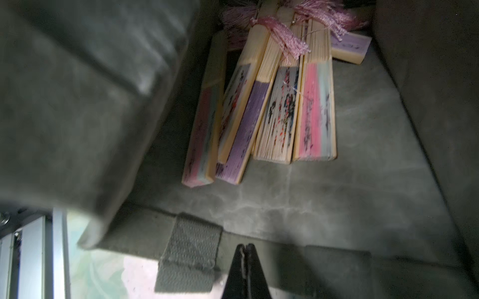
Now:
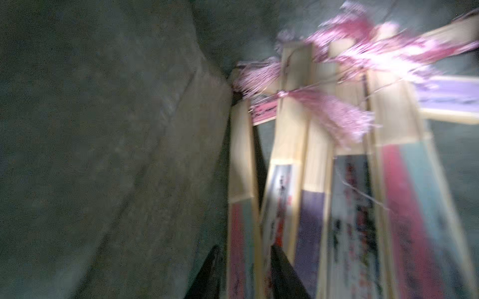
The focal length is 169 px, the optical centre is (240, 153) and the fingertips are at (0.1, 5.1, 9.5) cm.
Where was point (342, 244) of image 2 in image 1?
[274, 114]
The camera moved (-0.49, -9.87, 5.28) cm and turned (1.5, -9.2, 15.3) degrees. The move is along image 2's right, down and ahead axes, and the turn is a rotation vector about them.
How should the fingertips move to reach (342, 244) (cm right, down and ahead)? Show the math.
Same point in image 1: (274, 114)
Lens distortion: small
Corrected for the turn = (274, 114) rotated by (-1.5, 9.2, -15.3) degrees = (291, 106)
Disparity in y = 106 − 244 = -138 px
Pixels from centre = 106 − 153 = -47 px
Depth = (focal length × move down − pixels from centre × move ahead) ÷ disparity = (169 × (-9.87) − (-47) × 5.28) ÷ (-138) = (-1668.03 − (-248.16)) ÷ (-138) = -1419.87 ÷ (-138) = 10.3 cm
Right of the camera ≈ 6.2 cm
Down from the camera ≈ 5.2 cm
From the fingertips = (right, down, depth) − fingertips = (6.2, 5.2, 10.3) − (0.1, 5.1, 9.5) = (6.1, 0.1, 0.8) cm
Would closing now pinch that exact spot? no
